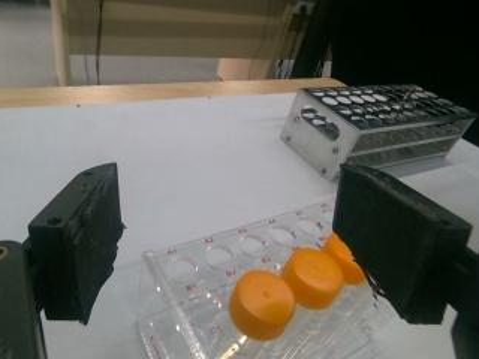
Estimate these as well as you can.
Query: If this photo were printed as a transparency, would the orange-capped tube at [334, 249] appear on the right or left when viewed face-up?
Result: right
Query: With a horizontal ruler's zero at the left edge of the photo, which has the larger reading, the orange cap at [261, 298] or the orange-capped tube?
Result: the orange-capped tube
